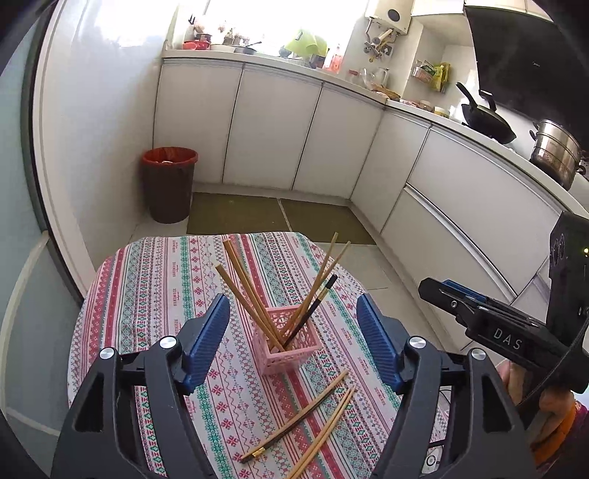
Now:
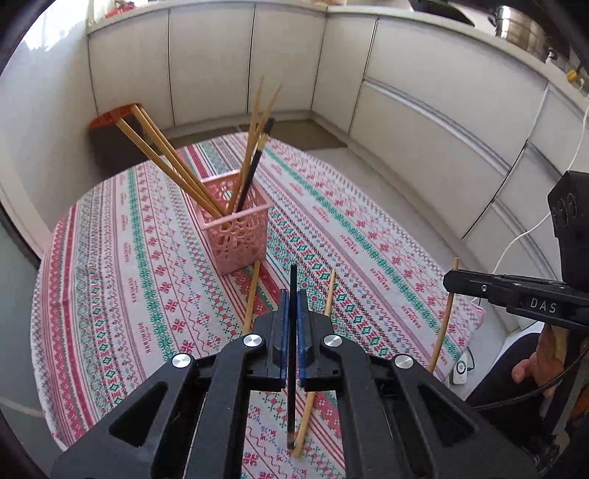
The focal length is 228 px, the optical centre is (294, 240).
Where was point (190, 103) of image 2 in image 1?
[242, 166]
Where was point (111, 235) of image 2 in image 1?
[161, 305]
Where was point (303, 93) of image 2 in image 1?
[346, 181]
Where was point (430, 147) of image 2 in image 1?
[451, 265]
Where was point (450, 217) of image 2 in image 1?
[453, 331]
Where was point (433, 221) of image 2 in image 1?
[437, 331]
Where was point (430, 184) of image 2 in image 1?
hidden
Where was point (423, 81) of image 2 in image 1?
[459, 200]
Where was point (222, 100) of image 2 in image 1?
[272, 172]
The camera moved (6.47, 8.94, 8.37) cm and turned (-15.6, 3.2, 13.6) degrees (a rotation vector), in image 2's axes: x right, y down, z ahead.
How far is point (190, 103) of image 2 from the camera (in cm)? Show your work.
Same point in image 1: (242, 166)
Lens distortion: too large to triangulate
Estimated depth ~ 90.7 cm
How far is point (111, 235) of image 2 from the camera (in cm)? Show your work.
Same point in image 1: (161, 305)
Lens distortion: too large to triangulate
Estimated depth ~ 29.4 cm
